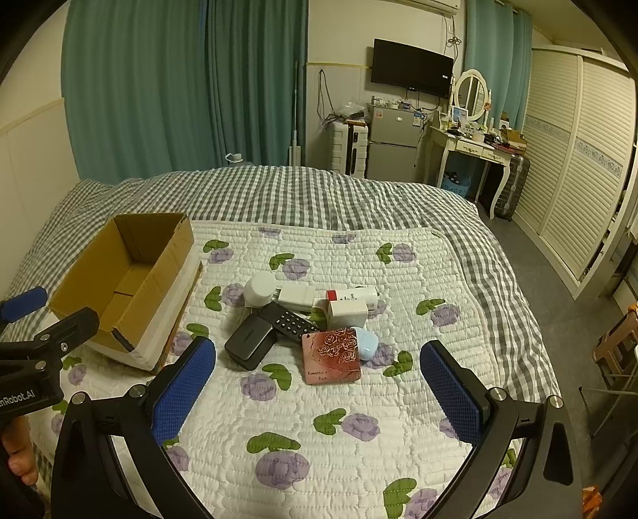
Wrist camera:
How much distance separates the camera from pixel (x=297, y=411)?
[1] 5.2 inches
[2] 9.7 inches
2
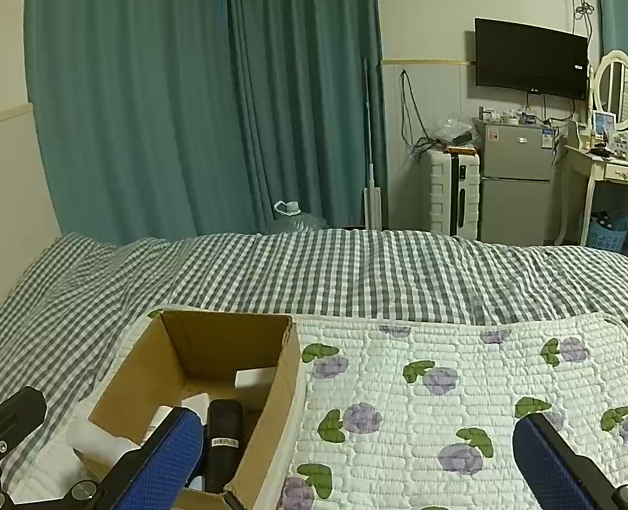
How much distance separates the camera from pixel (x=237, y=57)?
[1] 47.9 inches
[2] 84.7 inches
2
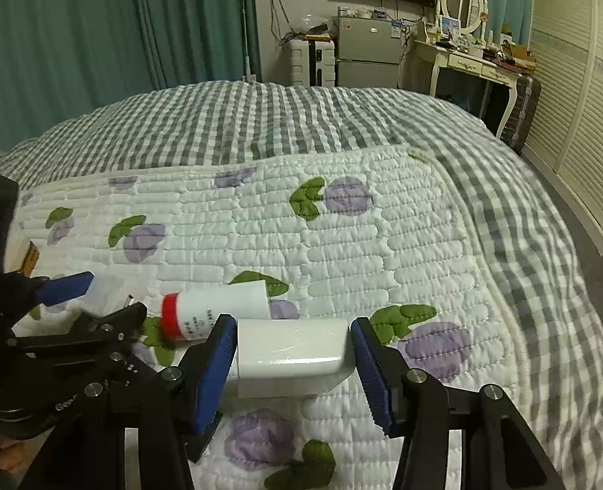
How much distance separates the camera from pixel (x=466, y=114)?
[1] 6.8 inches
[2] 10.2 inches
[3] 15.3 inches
3
